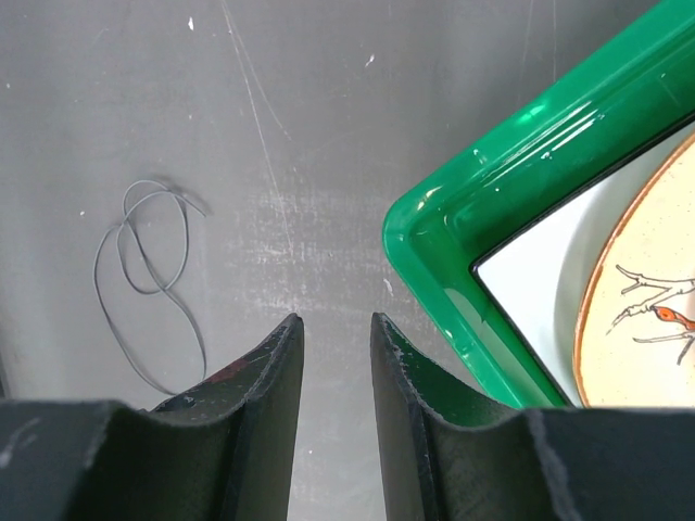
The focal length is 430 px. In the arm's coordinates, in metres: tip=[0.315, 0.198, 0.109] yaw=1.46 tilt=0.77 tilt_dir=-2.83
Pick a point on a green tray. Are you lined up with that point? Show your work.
Green tray: at (456, 250)
Spot straight below the gripper: (401, 271)
Gap right in the picture: about 0.031 m
Gap up in the picture: about 0.017 m
Picture right, in the arm's axes = (cos(yaw), sin(yaw)) = (cos(1.46), sin(1.46)) = (0.111, 0.994)
Picture up, in the arm's axes = (-sin(yaw), cos(yaw)) = (-0.994, 0.111)
Move = gap right * picture right + gap up * picture up = 0.031 * (0.111, 0.994) + 0.017 * (-0.994, 0.111) = (-0.013, 0.033) m
New position = tip + move = (0.315, 0.198) + (-0.013, 0.033) = (0.302, 0.231) m
Length of the move = sqrt((-0.013)^2 + 0.033^2) = 0.035 m
Lined up (within 0.02 m)? 0.035 >= 0.02, so no
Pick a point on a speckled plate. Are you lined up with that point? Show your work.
Speckled plate: at (641, 294)
Spot straight below the gripper: (401, 271)
Gap right in the picture: about 0.108 m
Gap up in the picture: about 0.005 m (as if seen from straight overhead; perspective puts the point's pixel below the landing spot)
Picture right, in the arm's axes = (cos(yaw), sin(yaw)) = (cos(1.46), sin(1.46)) = (0.111, 0.994)
Picture up, in the arm's axes = (-sin(yaw), cos(yaw)) = (-0.994, 0.111)
Move = gap right * picture right + gap up * picture up = 0.108 * (0.111, 0.994) + 0.005 * (-0.994, 0.111) = (0.007, 0.108) m
New position = tip + move = (0.315, 0.198) + (0.007, 0.108) = (0.322, 0.306) m
Length of the move = sqrt(0.007^2 + 0.108^2) = 0.108 m
Lined up (within 0.02 m)? 0.108 >= 0.02, so no
